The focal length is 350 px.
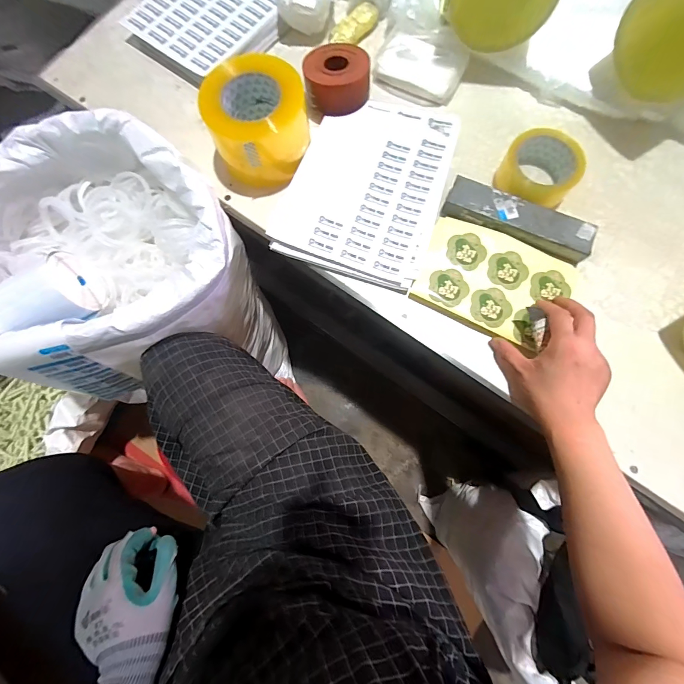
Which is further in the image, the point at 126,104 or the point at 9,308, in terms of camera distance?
the point at 126,104

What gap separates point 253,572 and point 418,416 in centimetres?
63.0

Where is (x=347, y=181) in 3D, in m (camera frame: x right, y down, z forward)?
(0.007, -0.235, 0.509)

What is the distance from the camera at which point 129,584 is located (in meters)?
0.379

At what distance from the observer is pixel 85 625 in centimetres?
36.8

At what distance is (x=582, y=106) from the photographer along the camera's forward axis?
541 millimetres

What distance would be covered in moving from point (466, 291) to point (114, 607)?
1.785ft

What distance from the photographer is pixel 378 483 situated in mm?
483

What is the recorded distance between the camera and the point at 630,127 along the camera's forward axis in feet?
1.755

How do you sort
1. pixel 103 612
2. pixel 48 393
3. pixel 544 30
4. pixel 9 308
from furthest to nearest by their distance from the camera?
1. pixel 48 393
2. pixel 544 30
3. pixel 9 308
4. pixel 103 612

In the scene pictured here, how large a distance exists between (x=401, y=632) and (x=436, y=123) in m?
0.623

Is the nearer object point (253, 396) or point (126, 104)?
point (253, 396)

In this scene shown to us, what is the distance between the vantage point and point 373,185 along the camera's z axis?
1.659 feet

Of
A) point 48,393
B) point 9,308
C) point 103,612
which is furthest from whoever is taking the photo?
point 48,393

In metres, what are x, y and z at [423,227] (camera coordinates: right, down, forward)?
(0.113, -0.159, 0.486)

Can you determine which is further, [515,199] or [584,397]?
[515,199]

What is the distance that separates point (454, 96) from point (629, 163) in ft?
0.938

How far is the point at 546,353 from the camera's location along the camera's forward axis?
1.317 ft

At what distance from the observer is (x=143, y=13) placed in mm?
576

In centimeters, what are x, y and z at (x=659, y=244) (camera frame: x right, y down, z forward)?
(45.3, -13.9, 49.6)

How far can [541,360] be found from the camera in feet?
1.327

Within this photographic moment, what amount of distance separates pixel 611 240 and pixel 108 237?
0.749 m

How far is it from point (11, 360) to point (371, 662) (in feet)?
1.671
